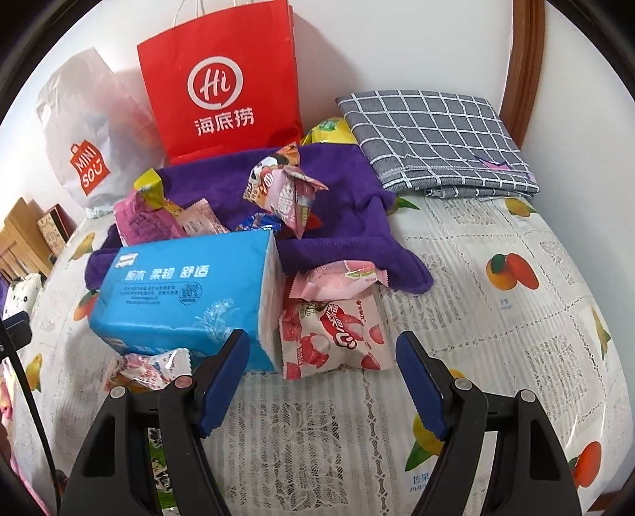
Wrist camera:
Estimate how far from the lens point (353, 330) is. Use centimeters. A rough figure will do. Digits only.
16
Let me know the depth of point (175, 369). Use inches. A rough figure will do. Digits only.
5
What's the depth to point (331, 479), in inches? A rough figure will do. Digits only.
4
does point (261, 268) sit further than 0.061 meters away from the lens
yep
